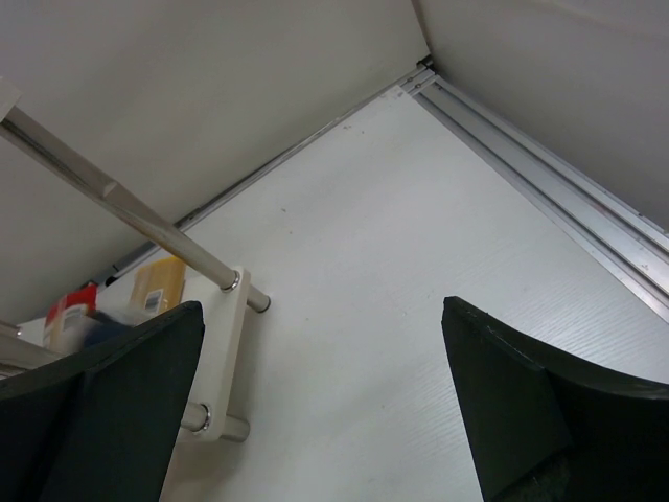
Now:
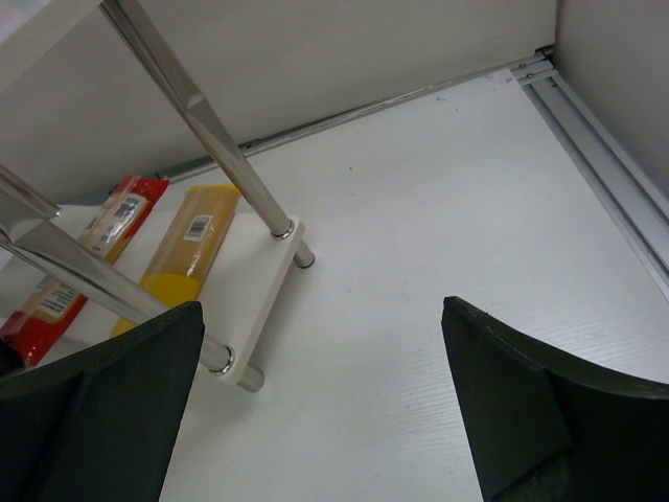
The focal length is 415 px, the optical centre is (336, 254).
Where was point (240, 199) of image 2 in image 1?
[186, 266]
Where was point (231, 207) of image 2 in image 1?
[179, 276]
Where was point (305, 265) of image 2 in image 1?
[262, 308]
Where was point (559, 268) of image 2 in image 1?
[481, 242]
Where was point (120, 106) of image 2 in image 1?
[57, 214]
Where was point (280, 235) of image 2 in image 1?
[229, 287]
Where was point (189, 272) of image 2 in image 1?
hidden
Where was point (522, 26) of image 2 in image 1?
[398, 47]
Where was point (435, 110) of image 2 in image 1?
[345, 138]
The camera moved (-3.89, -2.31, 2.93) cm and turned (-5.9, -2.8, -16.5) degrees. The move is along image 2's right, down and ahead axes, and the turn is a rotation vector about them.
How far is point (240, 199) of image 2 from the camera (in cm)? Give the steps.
Same point in image 1: (186, 266)
Lens distortion: small
Without the rotation = (186, 266) rotated by (5.9, 2.8, 16.5) degrees = (216, 184)
Shift in x = 216 - 240 = -24 px
Pixels from centre = 216 - 336 = -120 px
Depth = (focal length * move right - pixels from centre * move ahead) / shift = (415 * (-3.89) - (-120) * 2.93) / (-24) = (-1614.35 - (-351.6)) / (-24) = -1262.75 / (-24) = 52.6 cm
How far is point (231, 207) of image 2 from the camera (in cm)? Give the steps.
Same point in image 1: (179, 276)
Lens distortion: small
Without the rotation = (179, 276) rotated by (5.9, 2.8, 16.5) degrees = (207, 192)
Shift in x = 207 - 231 = -24 px
Pixels from centre = 207 - 336 = -129 px
Depth = (focal length * move right - pixels from centre * move ahead) / shift = (415 * (-3.89) - (-129) * 2.93) / (-24) = (-1614.35 - (-377.97)) / (-24) = -1236.38 / (-24) = 51.5 cm
